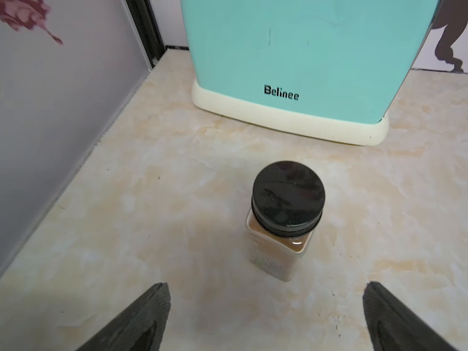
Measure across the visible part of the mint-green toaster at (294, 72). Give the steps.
Actual span ≈ 23.4 cm
Edges: (195, 72), (407, 72)
Apparent span = 407 − 195 = 212 px
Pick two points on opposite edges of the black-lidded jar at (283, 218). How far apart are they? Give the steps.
Actual span ≈ 3.6 cm
Edges: (251, 204), (312, 231)
Apparent span = √((312 − 251)² + (231 − 204)²) = 67 px
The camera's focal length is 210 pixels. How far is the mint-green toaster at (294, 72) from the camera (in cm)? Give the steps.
Distance from the camera = focal length × actual span / apparent span = 210 × 23.4 / 212 = 23.2 cm
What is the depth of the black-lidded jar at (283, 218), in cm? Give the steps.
Distance from the camera = focal length × actual span / apparent span = 210 × 3.6 / 67 = 11.3 cm
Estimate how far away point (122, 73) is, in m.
0.372
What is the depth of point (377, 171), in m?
0.261
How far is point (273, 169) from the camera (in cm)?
12.7
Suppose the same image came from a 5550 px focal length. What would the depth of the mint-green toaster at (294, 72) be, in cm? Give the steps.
Distance from the camera = focal length × actual span / apparent span = 5550 × 23.4 / 212 = 612.6 cm
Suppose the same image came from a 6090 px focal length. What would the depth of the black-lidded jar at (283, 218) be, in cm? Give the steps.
Distance from the camera = focal length × actual span / apparent span = 6090 × 3.6 / 67 = 327.2 cm
